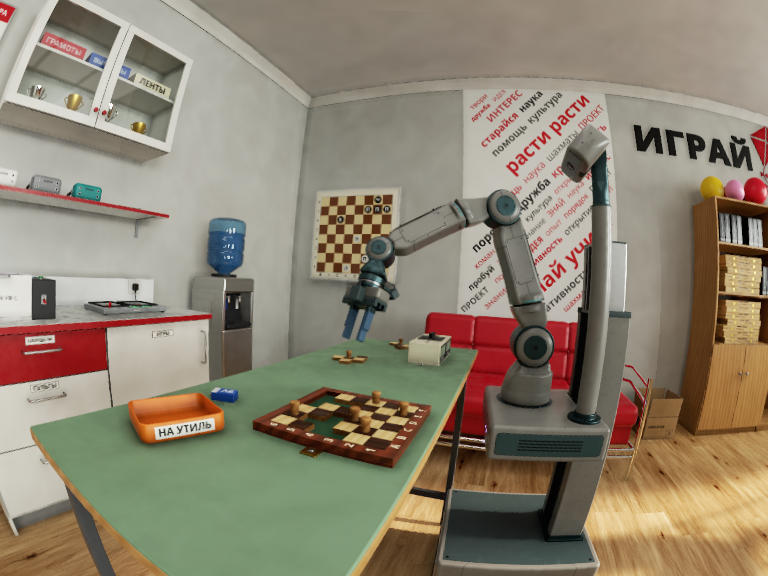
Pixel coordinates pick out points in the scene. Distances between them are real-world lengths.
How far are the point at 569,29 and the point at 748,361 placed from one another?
278.9 centimetres

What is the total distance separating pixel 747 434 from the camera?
5.016ft

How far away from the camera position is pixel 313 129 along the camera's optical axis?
10.804ft

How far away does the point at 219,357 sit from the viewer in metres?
2.072

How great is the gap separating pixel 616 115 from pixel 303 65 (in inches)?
109.13

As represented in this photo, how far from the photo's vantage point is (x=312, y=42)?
228.9 centimetres

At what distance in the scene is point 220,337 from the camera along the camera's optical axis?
2.066 metres

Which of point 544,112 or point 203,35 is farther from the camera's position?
point 544,112

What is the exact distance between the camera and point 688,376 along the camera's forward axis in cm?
204.0

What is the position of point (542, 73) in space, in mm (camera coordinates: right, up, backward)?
(1356, 1835, -2417)

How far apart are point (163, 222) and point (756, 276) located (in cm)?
424.0

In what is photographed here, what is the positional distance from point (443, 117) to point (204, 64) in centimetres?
203.4

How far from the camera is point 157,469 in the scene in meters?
0.307

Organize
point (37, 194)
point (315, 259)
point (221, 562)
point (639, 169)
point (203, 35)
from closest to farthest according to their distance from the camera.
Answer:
point (221, 562) → point (37, 194) → point (203, 35) → point (639, 169) → point (315, 259)

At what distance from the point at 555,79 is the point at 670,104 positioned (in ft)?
3.755

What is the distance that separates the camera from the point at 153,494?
26.1 centimetres

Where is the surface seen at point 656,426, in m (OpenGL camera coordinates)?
(1.950, -0.991, -1.857)

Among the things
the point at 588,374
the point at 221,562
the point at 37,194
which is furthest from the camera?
the point at 37,194

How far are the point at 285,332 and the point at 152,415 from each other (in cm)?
294.9

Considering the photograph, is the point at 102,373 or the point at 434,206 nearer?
the point at 102,373

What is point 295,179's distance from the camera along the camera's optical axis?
3279 millimetres

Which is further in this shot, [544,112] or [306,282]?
[306,282]

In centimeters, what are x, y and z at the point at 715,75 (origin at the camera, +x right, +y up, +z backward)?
(271.3, 173.9, -157.3)
